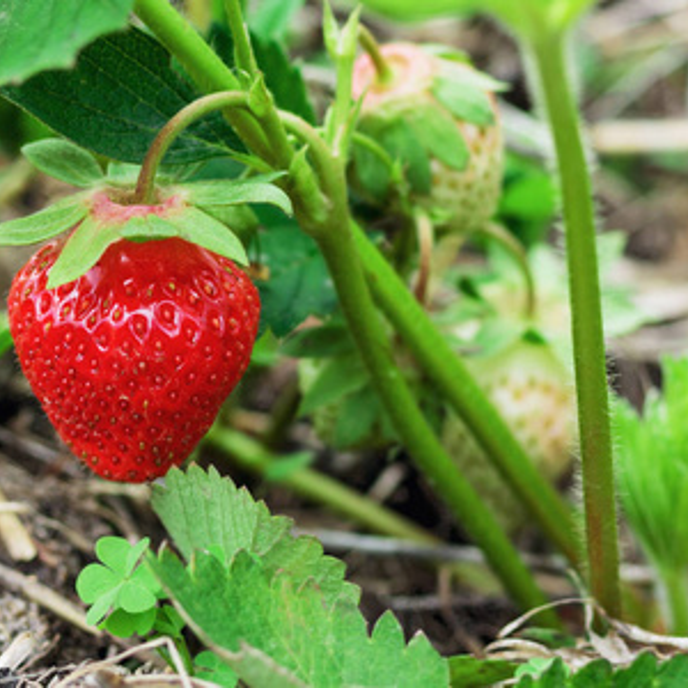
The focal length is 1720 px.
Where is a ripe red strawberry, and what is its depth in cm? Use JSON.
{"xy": [134, 349], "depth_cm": 21.7}
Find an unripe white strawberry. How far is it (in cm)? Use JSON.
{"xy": [432, 134], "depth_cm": 26.5}
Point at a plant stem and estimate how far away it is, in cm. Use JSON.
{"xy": [583, 319], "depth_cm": 22.2}
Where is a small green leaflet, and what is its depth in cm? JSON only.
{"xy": [122, 102], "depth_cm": 22.3}
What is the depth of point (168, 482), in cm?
22.5
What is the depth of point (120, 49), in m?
0.222
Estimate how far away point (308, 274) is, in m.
0.256
